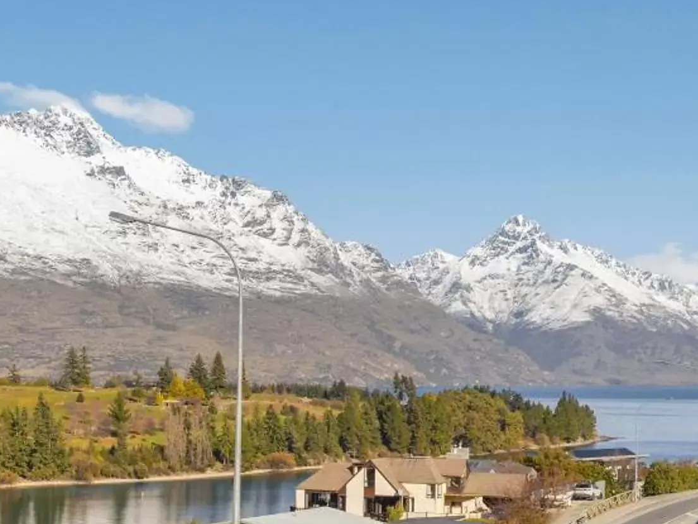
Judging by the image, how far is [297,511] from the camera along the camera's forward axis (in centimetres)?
5917

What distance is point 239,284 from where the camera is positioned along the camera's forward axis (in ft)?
73.0

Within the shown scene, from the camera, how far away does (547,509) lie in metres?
81.1

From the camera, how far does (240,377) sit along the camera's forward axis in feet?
69.8

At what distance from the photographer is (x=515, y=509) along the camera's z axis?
72.6 metres
